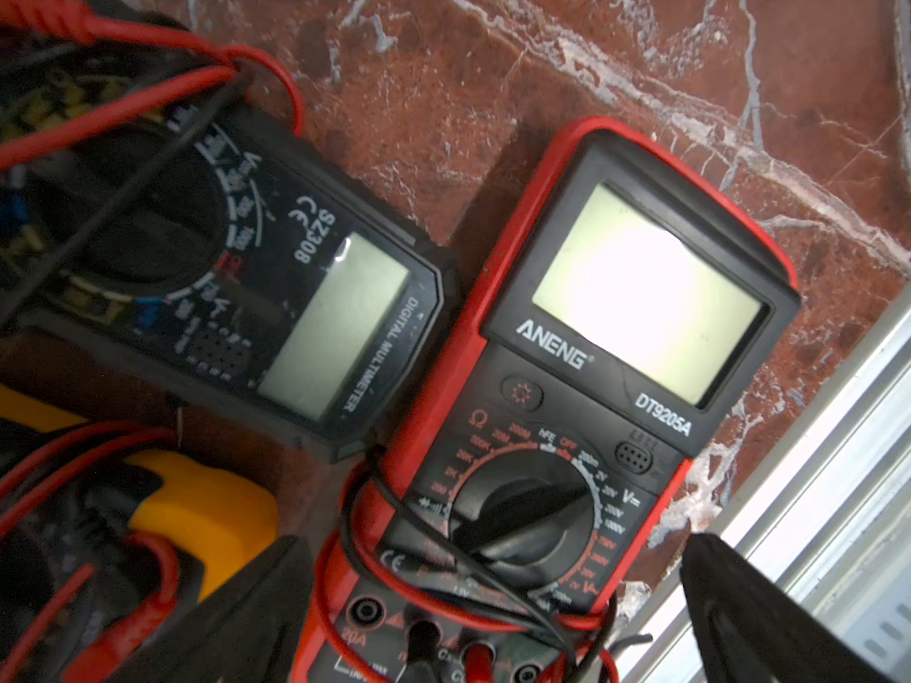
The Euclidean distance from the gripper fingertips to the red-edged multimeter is 7.2 cm.
